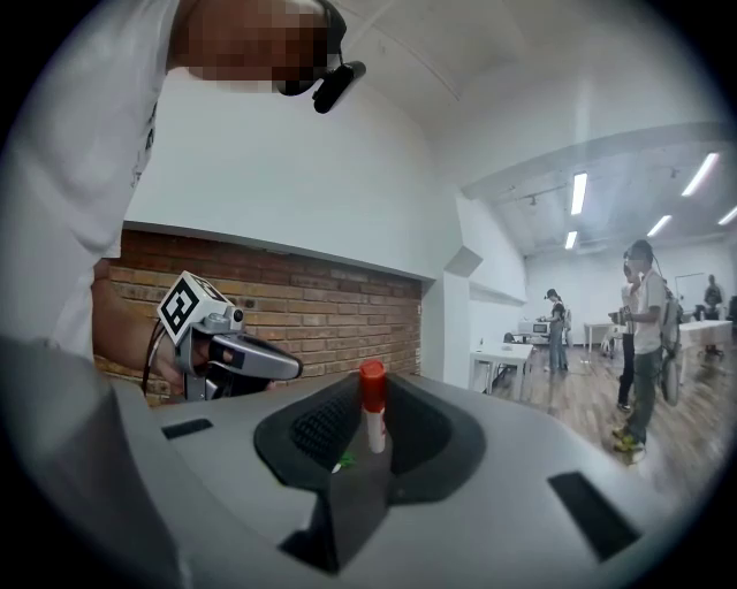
From where the picture was taken, the point at (435, 296) is about 116.6 centimetres away.
The point at (468, 298) and the point at (303, 176) are 141.7 centimetres apart.
The point at (334, 238) lies at roughly 72.8 centimetres from the camera.
Between the point at (468, 298) and the point at (337, 268), the nearer to the camera turns out to be the point at (337, 268).
The distance between the camera and the point at (303, 176) comes out to 65.7 centimetres.
The range from the camera to the point at (495, 365) is 221.5 centimetres.
